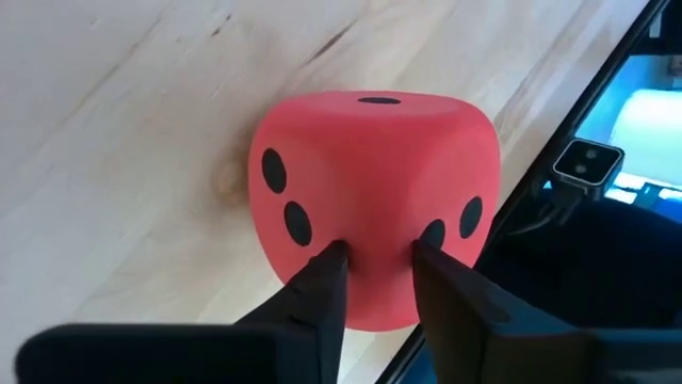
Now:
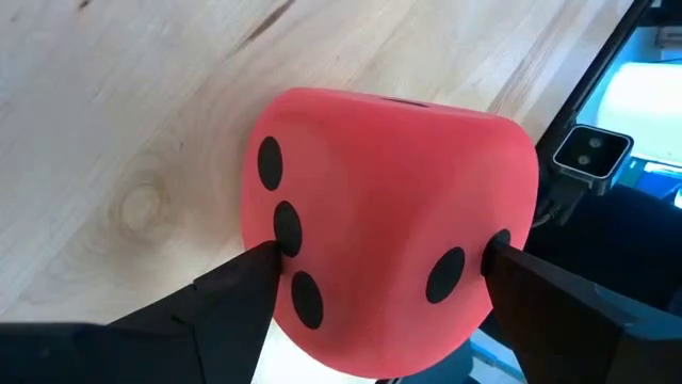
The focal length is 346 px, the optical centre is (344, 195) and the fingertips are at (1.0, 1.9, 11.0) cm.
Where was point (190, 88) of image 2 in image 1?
[271, 91]
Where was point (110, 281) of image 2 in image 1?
[204, 232]
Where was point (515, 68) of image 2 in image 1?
[517, 87]
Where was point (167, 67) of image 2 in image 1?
[258, 76]
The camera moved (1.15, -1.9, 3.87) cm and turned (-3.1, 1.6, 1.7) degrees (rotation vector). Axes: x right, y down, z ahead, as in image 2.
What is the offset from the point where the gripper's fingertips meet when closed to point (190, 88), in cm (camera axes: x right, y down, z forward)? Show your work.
In image 1: (271, 91)
Lens distortion: small
Corrected for the turn = (271, 91) rotated by (3.1, -1.6, -1.7) degrees = (256, 72)
Parallax in x = 256 - 190 = 66 px
Pixels from centre = 256 - 344 = -88 px
Depth = (focal length * move right - pixels from centre * move ahead) / parallax = (346 * 1.15 - (-88) * 3.87) / 66 = (397.9 - (-340.56)) / 66 = 738.46 / 66 = 11.2 cm
Right of the camera = (x - centre x) * depth / focal length = (190 - 344) * 11.2 / 346 = -5.0 cm
Down from the camera = (y - centre y) * depth / focal length = (88 - 195) * 11.2 / 346 = -3.5 cm
Offset = (right, down, depth) - fingertips = (-5.0, -3.5, 11.2) - (1.0, 1.9, 11.0) = (-6.0, -5.4, 0.2) cm
Between the fingers? no
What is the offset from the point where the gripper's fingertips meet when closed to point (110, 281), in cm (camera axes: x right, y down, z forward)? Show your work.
In image 1: (204, 232)
Lens distortion: small
Corrected for the turn = (204, 232) rotated by (3.1, -1.6, -1.7) degrees = (194, 218)
Parallax in x = 194 - 110 = 84 px
Pixels from centre = 194 - 344 = -150 px
Depth = (focal length * move right - pixels from centre * move ahead) / parallax = (346 * 1.15 - (-150) * 3.87) / 84 = (397.9 - (-580.5)) / 84 = 978.4 / 84 = 11.6 cm
Right of the camera = (x - centre x) * depth / focal length = (110 - 344) * 11.6 / 346 = -7.8 cm
Down from the camera = (y - centre y) * depth / focal length = (281 - 195) * 11.6 / 346 = 2.9 cm
Offset = (right, down, depth) - fingertips = (-7.8, 2.9, 11.6) - (1.0, 1.9, 11.0) = (-8.8, 1.0, 0.6) cm
Between the fingers? no
